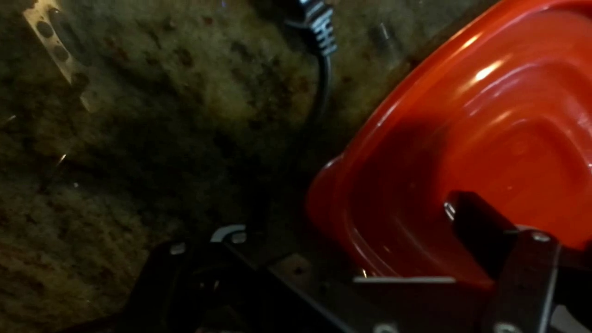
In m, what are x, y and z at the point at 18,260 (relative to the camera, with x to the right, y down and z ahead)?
(-0.138, 0.046, 0.168)

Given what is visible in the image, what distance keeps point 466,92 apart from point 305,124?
0.07 m

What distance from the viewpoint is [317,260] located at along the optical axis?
0.18m

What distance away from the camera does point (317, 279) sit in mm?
87

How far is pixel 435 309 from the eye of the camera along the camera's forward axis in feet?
0.28

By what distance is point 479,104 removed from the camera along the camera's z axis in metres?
0.15

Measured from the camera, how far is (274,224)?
171 millimetres

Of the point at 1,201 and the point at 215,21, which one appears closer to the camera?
the point at 215,21

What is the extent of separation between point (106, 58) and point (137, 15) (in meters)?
0.02

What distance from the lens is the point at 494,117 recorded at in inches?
5.85

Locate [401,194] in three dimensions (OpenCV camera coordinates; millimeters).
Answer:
(48, 13, 159)

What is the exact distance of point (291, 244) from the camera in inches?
6.97

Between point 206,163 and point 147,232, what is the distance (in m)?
0.05

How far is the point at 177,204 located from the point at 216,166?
0.03 meters

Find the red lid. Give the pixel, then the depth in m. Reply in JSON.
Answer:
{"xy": [518, 152], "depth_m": 0.157}

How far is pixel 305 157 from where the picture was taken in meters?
0.16

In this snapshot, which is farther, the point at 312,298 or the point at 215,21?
the point at 215,21

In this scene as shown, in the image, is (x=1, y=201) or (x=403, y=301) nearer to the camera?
(x=403, y=301)

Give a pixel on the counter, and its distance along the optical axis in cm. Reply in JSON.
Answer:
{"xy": [231, 106], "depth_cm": 14.4}
